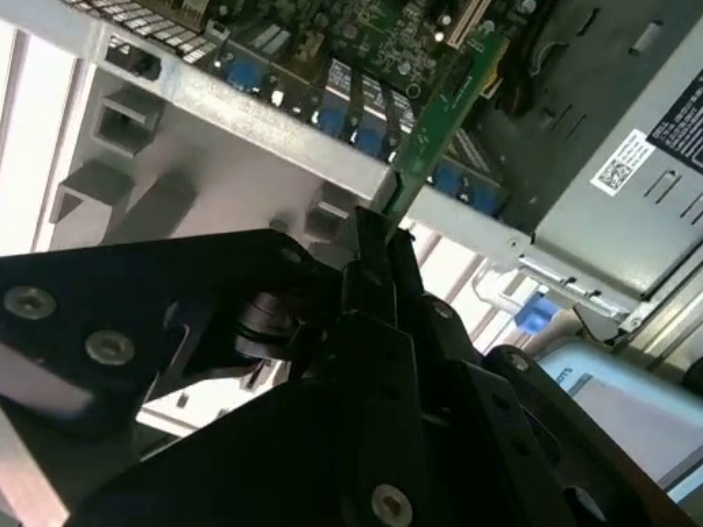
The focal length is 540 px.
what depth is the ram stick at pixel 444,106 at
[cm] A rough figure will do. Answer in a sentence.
The estimated depth of the ram stick at pixel 444,106 from the camera is 16 centimetres.
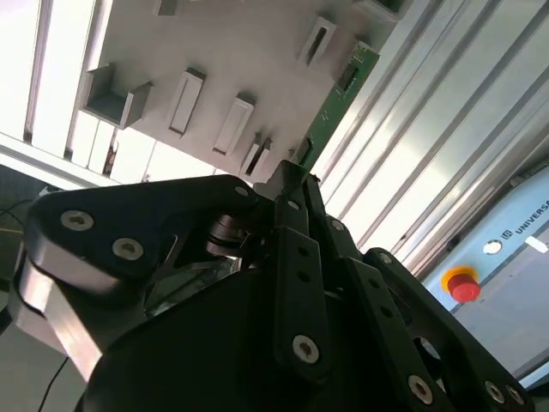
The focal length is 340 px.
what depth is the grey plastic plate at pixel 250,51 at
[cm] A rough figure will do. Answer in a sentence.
The estimated depth of the grey plastic plate at pixel 250,51 from the camera is 28 centimetres.
